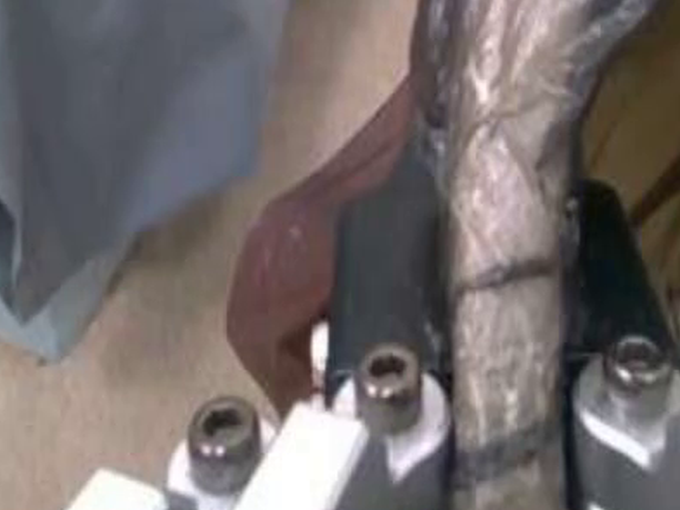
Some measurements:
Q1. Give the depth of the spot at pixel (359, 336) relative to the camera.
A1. Maybe 4.4 inches.

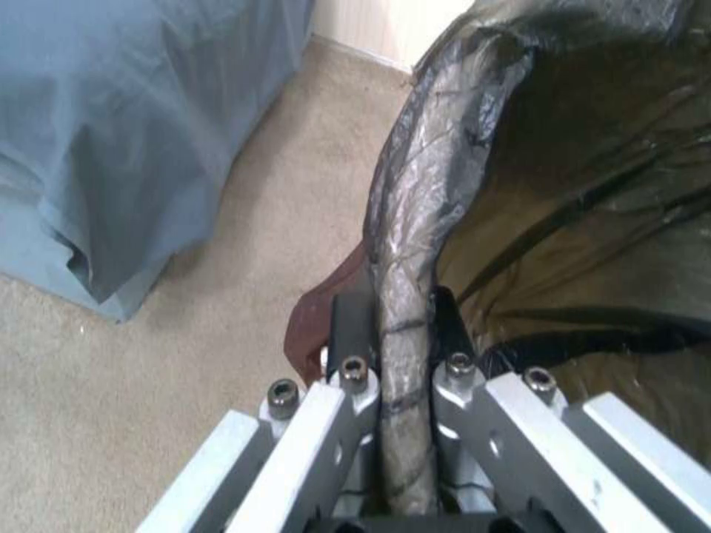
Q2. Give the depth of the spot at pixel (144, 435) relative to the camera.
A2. Maybe 15.6 inches.

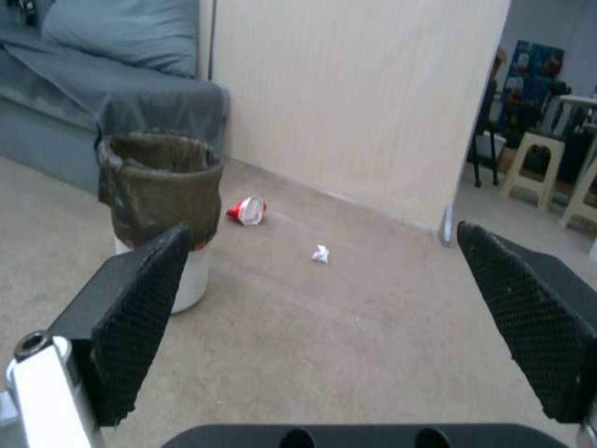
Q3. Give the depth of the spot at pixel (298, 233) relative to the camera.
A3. Maybe 45.0 inches.

